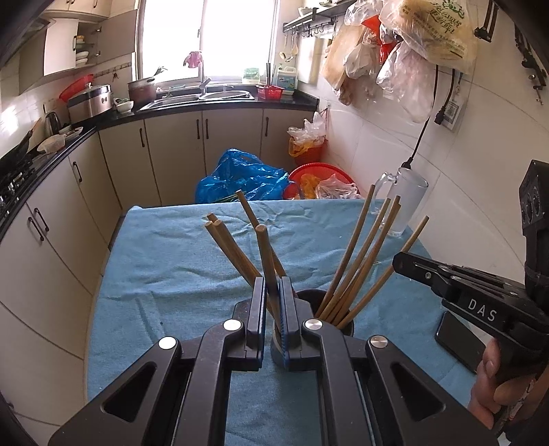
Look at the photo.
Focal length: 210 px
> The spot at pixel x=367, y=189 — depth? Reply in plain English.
The camera is separated from the spot at pixel x=367, y=189 by 84.1 cm.
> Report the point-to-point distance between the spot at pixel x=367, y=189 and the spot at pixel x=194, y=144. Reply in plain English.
The spot at pixel x=194, y=144 lies at a distance from the spot at pixel x=367, y=189 of about 101.9 cm.
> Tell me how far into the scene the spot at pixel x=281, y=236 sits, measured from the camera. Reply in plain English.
The camera sees the spot at pixel x=281, y=236 at a depth of 41.0 cm.
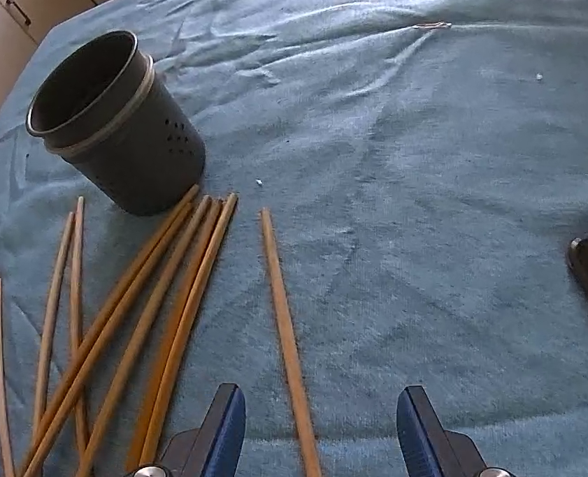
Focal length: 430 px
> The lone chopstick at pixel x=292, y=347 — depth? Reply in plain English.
The camera is separated from the lone chopstick at pixel x=292, y=347 by 20.9 cm.
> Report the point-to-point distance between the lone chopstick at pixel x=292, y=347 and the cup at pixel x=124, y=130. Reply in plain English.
The cup at pixel x=124, y=130 lies at a distance from the lone chopstick at pixel x=292, y=347 of about 14.6 cm.
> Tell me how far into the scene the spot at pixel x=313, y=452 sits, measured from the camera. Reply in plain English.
The camera sees the spot at pixel x=313, y=452 at a depth of 18.2 cm.
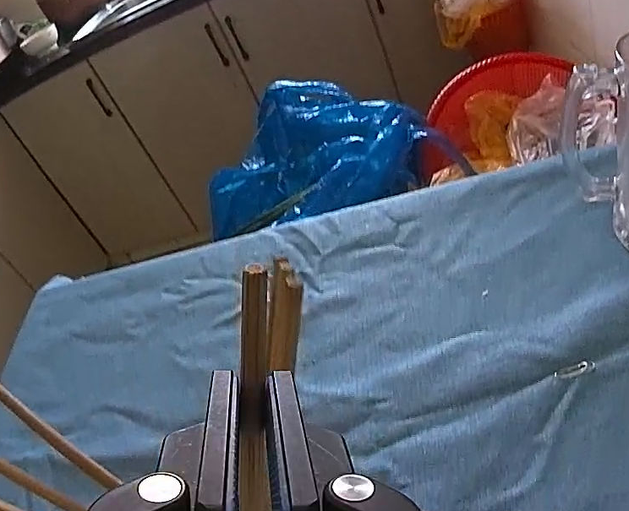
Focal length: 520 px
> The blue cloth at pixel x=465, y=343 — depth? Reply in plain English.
The camera is separated from the blue cloth at pixel x=465, y=343 by 34.2 cm.
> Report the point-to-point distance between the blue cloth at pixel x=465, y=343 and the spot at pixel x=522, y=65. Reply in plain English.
The spot at pixel x=522, y=65 lies at a distance from the blue cloth at pixel x=465, y=343 of about 58.4 cm.
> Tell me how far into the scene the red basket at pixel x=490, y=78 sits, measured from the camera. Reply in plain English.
The camera sees the red basket at pixel x=490, y=78 at a depth of 76.6 cm.
